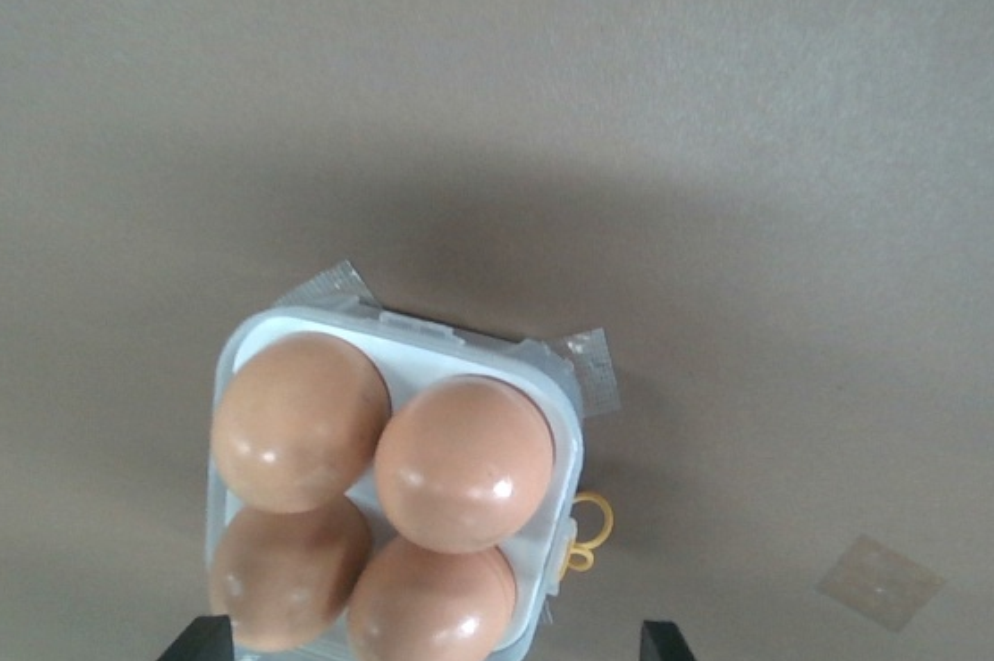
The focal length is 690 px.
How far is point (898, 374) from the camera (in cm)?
18.9
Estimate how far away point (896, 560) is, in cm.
20.5
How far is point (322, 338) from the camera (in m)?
0.181
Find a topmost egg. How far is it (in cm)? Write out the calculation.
Position in the image: (301, 417)
Edge pixels: (231, 490), (365, 356)
Apparent size = √((365 − 231)² + (490 − 356)²) = 190 px
Physical size ≈ 4.7 cm
Depth = focal length × physical size / apparent size = 690 × 4.7 / 190 = 17.1 cm
